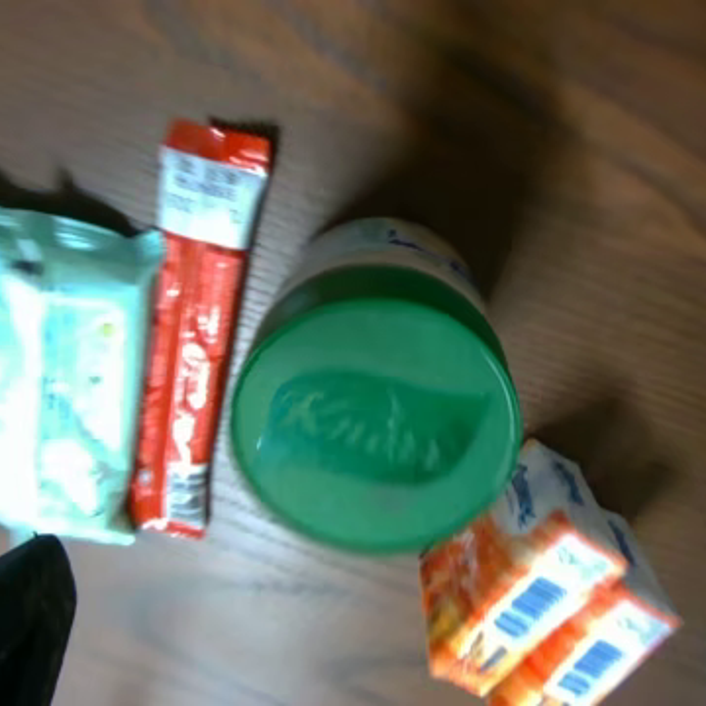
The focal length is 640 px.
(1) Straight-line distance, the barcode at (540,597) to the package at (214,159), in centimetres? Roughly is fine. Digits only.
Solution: 17
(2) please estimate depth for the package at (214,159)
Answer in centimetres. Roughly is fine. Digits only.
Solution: 19
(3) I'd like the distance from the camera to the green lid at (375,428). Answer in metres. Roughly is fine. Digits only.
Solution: 0.14
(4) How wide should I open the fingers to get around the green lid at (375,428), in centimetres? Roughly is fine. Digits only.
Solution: 6
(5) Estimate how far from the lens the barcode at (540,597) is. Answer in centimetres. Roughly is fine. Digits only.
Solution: 20
